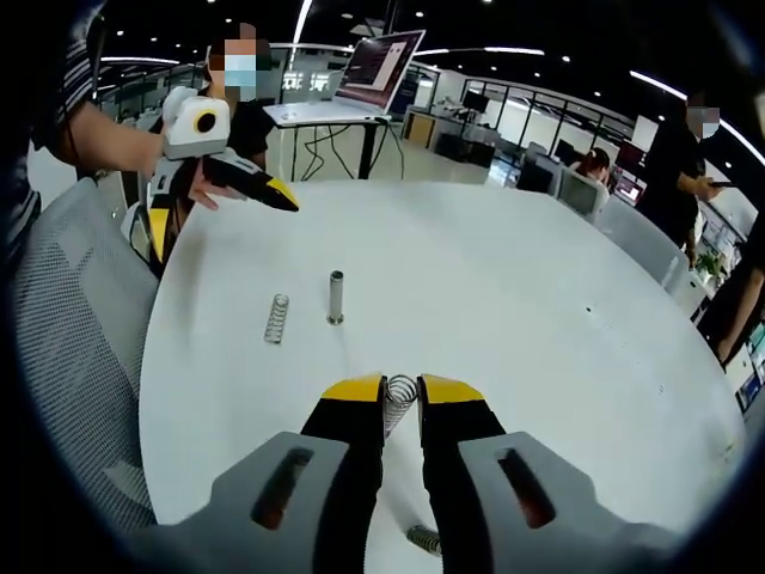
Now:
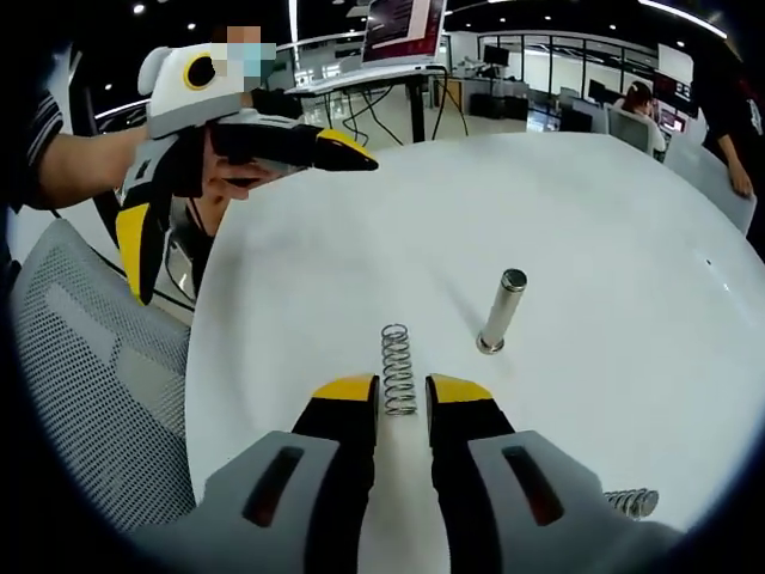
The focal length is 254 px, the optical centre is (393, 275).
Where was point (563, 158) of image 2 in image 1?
[483, 213]
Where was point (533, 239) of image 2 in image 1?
[408, 274]
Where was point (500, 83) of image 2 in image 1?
[472, 127]
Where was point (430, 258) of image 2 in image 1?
[329, 274]
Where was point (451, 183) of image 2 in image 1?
[367, 223]
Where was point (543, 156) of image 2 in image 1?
[463, 209]
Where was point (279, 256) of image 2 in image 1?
[233, 253]
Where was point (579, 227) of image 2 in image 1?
[455, 271]
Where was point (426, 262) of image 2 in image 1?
[325, 276]
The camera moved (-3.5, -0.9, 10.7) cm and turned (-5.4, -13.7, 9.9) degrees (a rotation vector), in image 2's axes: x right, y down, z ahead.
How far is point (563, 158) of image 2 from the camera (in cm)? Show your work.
In image 1: (483, 213)
Lens distortion: too large to triangulate
Depth by eye ≈ 40.4 cm
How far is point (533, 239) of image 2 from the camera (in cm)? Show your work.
In image 1: (408, 274)
Lens distortion: too large to triangulate
Depth by eye ≈ 20.6 cm
